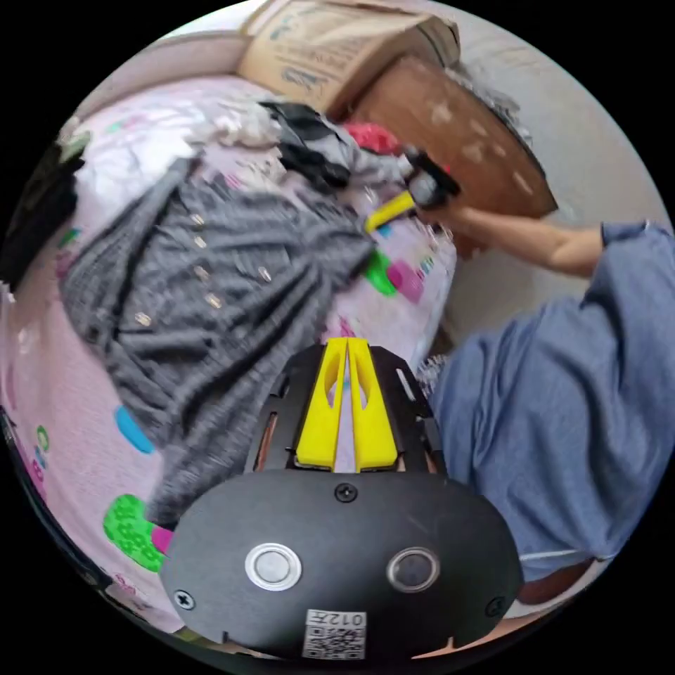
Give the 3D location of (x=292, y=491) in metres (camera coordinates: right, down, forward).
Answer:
(-0.014, 0.042, 0.046)

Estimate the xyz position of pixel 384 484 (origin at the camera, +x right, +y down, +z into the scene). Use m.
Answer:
(0.012, 0.041, 0.048)

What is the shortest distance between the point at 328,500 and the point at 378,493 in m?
0.014

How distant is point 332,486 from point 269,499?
0.019 m

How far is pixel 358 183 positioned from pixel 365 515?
2.179 feet

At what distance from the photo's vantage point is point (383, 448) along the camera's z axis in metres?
0.065

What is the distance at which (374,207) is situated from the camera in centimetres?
46.6

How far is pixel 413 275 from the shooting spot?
1.469 feet

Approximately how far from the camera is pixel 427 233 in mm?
562

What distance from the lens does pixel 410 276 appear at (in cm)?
43.9

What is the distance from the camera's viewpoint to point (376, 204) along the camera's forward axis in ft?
1.563

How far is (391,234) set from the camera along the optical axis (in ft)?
1.497

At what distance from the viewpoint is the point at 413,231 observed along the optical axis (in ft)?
1.707

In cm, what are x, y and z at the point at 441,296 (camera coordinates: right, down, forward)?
(26.4, -12.3, 48.5)

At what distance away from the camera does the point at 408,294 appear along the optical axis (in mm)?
418

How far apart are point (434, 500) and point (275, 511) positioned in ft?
0.147
